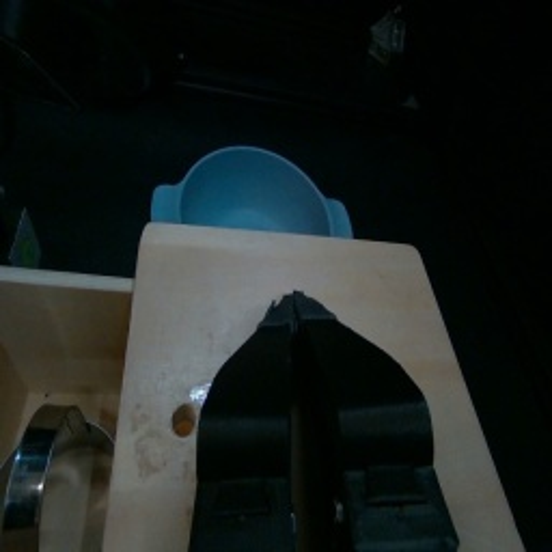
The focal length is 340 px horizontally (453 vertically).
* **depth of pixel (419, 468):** 72 mm.
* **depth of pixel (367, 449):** 71 mm.
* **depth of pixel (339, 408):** 76 mm.
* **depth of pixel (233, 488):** 71 mm.
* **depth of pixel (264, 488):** 71 mm.
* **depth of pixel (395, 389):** 78 mm.
